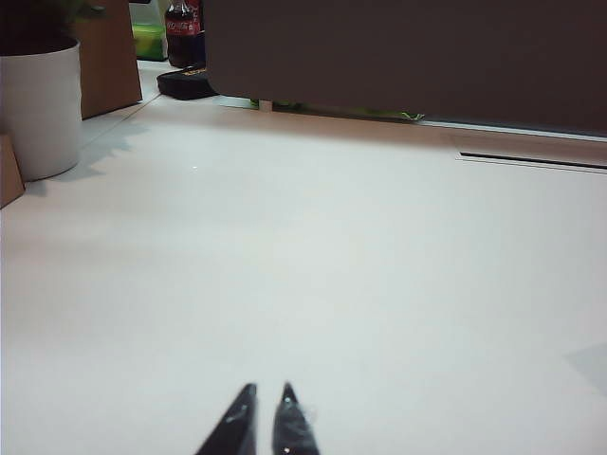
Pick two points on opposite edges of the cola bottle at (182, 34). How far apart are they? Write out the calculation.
Physical size ≈ 6.8 cm
Edge pixels: (166, 34), (196, 34)
Size in the image = 196 - 166 = 30 px
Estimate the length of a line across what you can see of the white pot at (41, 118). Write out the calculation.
Physical size ≈ 13.3 cm
Edge pixels: (38, 54), (42, 177)
Size in the image = sqrt((42 - 38)^2 + (177 - 54)^2) = 123 px
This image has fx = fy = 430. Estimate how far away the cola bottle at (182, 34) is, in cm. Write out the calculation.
Distance from the camera = focal length * physical size / size in the image = 430 * 6.8 / 30 = 97.5 cm
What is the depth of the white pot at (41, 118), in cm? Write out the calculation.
Distance from the camera = focal length * physical size / size in the image = 430 * 13.3 / 123 = 46.5 cm
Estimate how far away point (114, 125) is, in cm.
64.3
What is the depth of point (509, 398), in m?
0.277
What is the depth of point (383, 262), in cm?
39.4
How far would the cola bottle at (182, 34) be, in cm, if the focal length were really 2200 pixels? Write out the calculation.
Distance from the camera = focal length * physical size / size in the image = 2200 * 6.8 / 30 = 498.7 cm
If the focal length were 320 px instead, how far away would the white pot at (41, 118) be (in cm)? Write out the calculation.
Distance from the camera = focal length * physical size / size in the image = 320 * 13.3 / 123 = 34.6 cm
